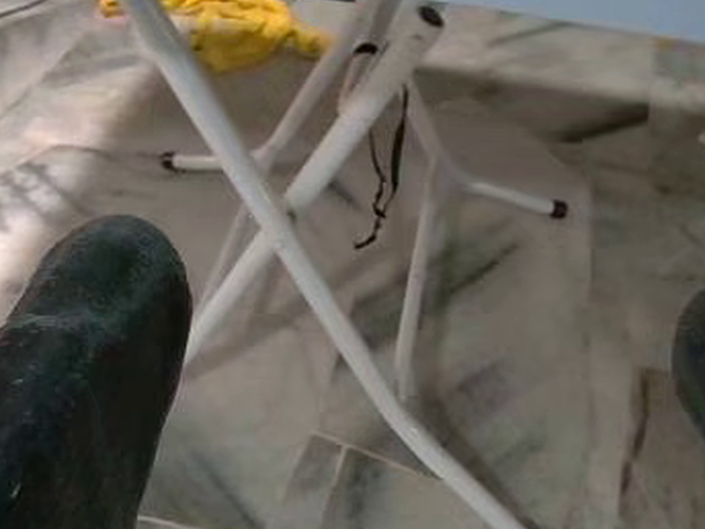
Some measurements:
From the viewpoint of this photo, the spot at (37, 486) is 6.4 cm away.
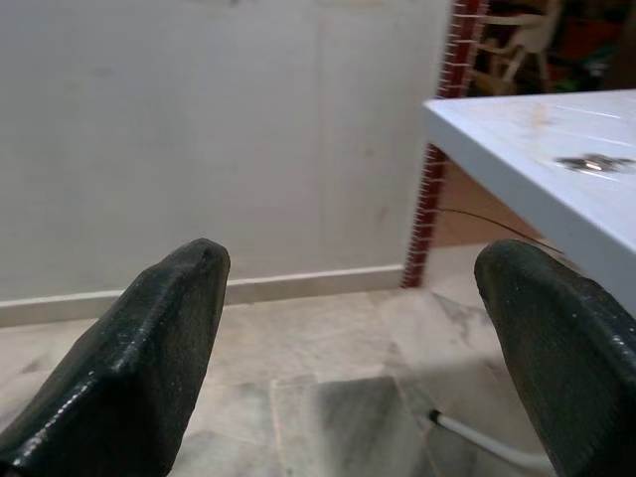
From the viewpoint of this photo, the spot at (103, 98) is 88.5 cm away.
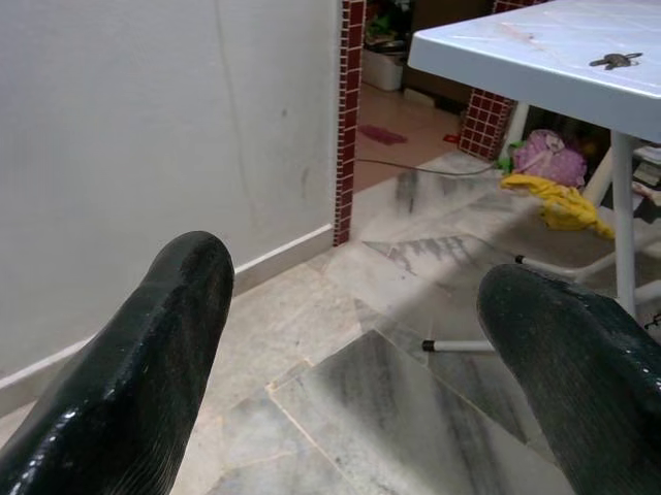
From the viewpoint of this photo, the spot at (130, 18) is 69.7 cm away.
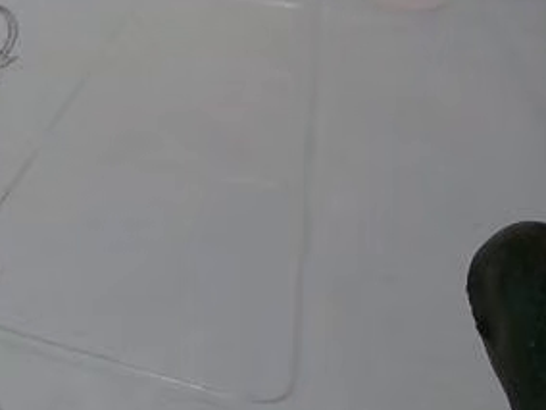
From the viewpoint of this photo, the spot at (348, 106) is 37.5 cm away.
